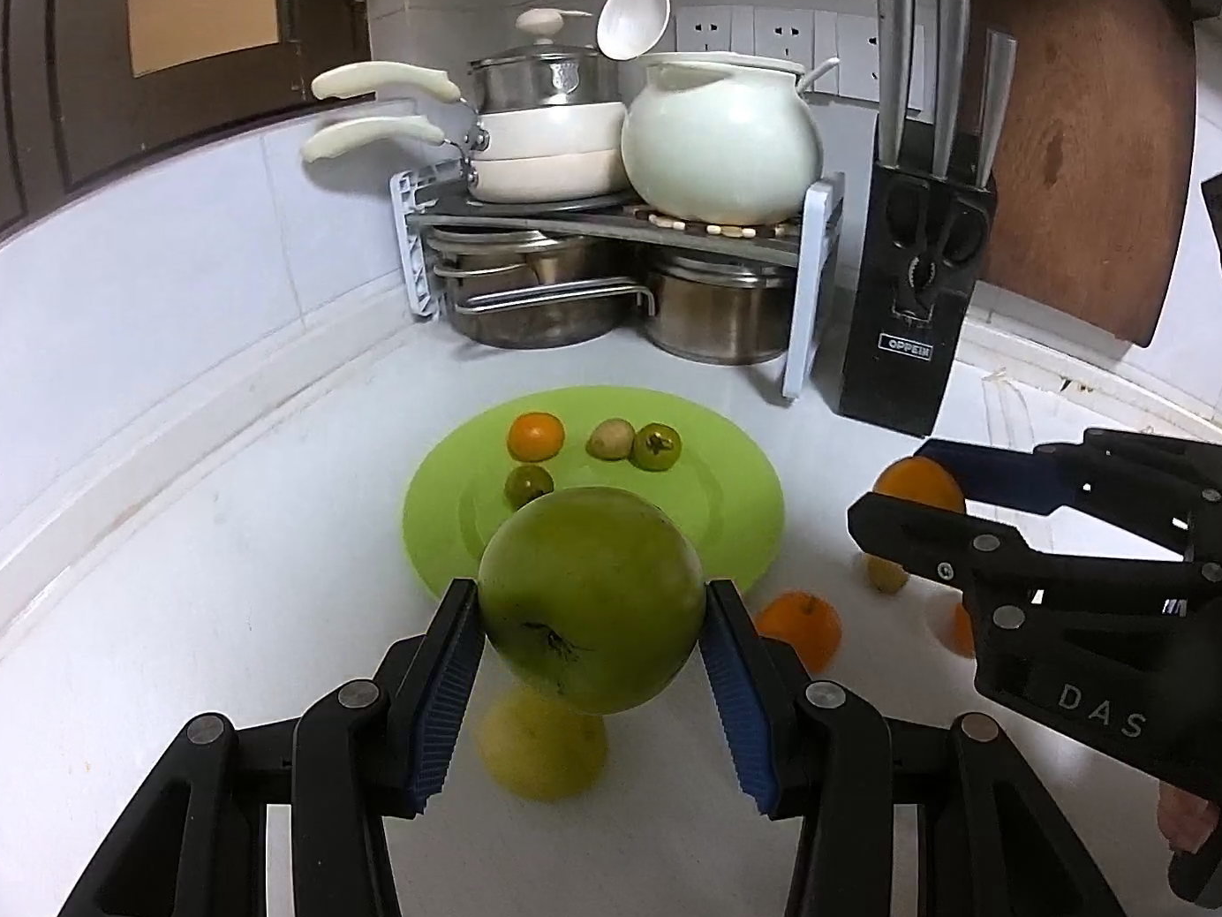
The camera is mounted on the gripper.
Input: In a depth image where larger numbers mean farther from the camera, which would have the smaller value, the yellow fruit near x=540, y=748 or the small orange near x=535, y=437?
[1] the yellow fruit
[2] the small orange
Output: [1] the yellow fruit
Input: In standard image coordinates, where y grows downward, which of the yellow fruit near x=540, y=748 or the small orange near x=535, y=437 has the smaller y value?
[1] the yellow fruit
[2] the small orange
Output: [2] the small orange
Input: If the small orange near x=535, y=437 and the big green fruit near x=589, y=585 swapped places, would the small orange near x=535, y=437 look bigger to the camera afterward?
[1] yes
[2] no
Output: [1] yes
